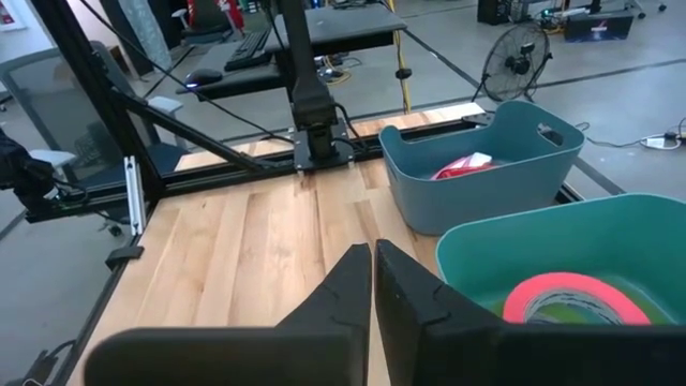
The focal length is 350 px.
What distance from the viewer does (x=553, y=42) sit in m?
3.695

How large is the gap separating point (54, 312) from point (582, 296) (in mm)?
2200

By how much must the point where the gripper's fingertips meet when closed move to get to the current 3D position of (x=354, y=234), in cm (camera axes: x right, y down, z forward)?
(1.3, 4.5, 45.6)

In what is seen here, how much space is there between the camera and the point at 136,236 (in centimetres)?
64.3

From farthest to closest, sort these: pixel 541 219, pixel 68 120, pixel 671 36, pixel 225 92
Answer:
1. pixel 671 36
2. pixel 68 120
3. pixel 225 92
4. pixel 541 219

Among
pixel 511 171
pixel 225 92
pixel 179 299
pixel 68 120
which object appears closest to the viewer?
pixel 511 171

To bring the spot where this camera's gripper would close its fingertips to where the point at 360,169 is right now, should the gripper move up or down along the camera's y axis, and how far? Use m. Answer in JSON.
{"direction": "up", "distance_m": 0.070}

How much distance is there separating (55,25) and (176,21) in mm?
5182

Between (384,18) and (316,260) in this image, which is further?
(384,18)

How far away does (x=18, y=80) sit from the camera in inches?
57.05

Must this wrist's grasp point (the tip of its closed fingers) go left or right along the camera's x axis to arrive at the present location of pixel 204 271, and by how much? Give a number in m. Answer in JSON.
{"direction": "left", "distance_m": 0.224}

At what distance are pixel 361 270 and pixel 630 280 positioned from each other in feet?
1.607

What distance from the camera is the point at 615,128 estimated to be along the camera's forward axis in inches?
87.93

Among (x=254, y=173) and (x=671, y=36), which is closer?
(x=254, y=173)

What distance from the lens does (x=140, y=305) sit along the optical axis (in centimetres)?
50.9

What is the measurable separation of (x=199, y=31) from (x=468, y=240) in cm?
453.8

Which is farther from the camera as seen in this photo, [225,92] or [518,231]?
[225,92]

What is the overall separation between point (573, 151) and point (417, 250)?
0.251 meters

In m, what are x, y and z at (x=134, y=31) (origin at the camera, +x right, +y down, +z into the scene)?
(-2.535, -2.016, 4.241)

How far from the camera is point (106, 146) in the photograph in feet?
5.866

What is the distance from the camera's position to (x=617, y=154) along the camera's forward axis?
6.587 feet

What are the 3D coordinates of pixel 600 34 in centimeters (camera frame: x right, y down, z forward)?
(270.9, -166.1, 356.1)

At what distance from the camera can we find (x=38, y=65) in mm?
1504

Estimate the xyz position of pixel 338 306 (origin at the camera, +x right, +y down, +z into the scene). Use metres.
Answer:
(0.000, 0.021, 0.064)

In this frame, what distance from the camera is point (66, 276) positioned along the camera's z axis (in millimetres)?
1906

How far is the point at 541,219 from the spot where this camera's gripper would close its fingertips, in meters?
0.349

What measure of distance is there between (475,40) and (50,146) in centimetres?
428.1
